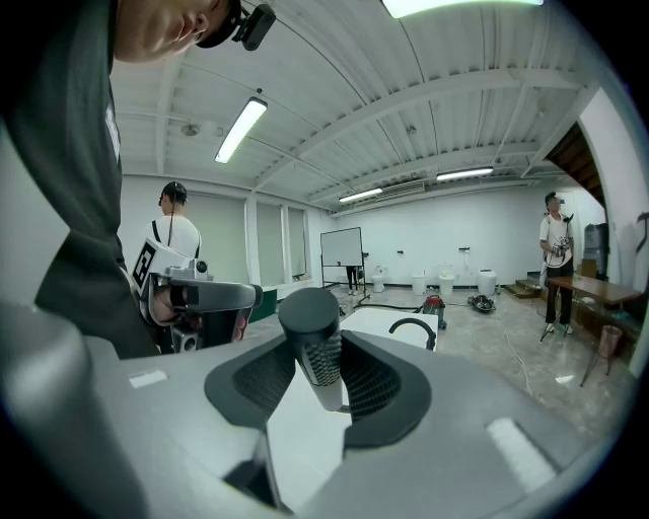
What's the as-the-crow-flies distance from the spot at pixel (x=193, y=174) to the spot at pixel (x=431, y=183) (m)? Tell me briefly.
Roughly 5.76 m.
How far away does the spot at pixel (x=221, y=146) sit from the point where this was shot (m)? Tell me briefly.
I'd say 1.49 m.
Tell me the distance from the camera to the spot at pixel (x=431, y=183). Give it in m. Tell me briefly.
Roughly 3.60 m from the viewpoint.
Now find how far the spot at pixel (x=221, y=146) is from the spot at pixel (x=318, y=184). Give it in m. Tell me briefly.
That's roughly 2.69 m.
At what distance from the camera does the spot at pixel (x=403, y=186) appear (m)? Tell me briefly.
3.50 m or so.
how far away is the spot at pixel (x=318, y=184) from the camera in this shot
Give it in m. Tell me briefly.
I'd say 3.85 m.
